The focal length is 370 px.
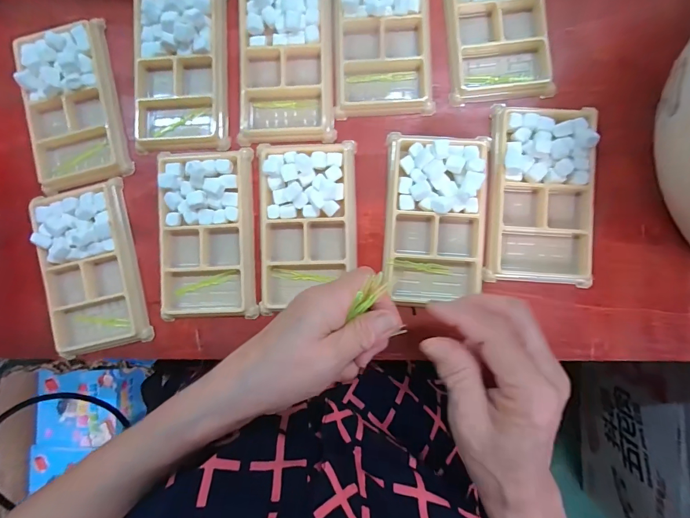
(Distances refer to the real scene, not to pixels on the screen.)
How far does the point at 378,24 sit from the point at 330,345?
0.248 m

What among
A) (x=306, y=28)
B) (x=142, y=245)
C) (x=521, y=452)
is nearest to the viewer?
(x=521, y=452)

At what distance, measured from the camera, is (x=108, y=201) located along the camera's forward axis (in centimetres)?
29.8

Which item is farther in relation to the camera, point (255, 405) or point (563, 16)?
point (563, 16)

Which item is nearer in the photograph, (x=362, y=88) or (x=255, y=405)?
(x=255, y=405)

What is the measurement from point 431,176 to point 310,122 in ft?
0.358

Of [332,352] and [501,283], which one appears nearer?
[332,352]

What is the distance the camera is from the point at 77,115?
0.301 m

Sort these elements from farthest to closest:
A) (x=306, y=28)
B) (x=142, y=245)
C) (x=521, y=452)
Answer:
(x=142, y=245), (x=306, y=28), (x=521, y=452)

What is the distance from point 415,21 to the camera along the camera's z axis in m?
0.281

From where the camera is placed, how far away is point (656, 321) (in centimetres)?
28.4

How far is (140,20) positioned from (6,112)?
0.465 feet

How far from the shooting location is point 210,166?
0.944ft

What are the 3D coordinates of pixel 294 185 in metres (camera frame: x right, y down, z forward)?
(-0.040, -0.059, 0.286)

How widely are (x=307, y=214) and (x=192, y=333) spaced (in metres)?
0.141

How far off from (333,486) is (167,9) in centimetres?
35.2

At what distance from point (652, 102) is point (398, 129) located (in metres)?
0.183

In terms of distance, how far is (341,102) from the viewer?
0.288m

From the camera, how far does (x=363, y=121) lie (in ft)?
0.968

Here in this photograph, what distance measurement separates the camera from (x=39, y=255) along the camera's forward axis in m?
0.299

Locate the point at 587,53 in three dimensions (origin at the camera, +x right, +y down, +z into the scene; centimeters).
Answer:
(19.3, -16.4, 28.2)

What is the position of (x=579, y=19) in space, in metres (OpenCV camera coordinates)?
(0.190, -0.195, 0.285)

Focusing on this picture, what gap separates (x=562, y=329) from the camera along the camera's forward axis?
29.1 centimetres
